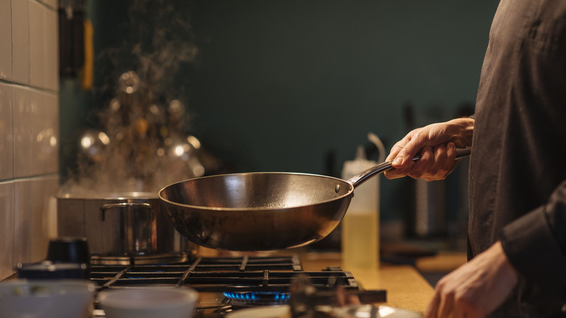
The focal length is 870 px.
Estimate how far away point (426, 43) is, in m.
2.377
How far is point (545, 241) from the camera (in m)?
1.004
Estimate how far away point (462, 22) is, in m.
2.387
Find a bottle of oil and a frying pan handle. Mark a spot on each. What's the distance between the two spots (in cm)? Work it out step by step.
Bottle of oil: pixel (361, 218), depth ≈ 176.8 cm
Frying pan handle: pixel (388, 167), depth ≈ 125.8 cm
Gap across the image ≈ 11.0 cm
Depth gap = 176.8 - 125.8 = 51.0 cm
Total distance = sqrt(gap across the image^2 + depth gap^2) = sqrt(11.0^2 + 51.0^2) = 52.2 cm
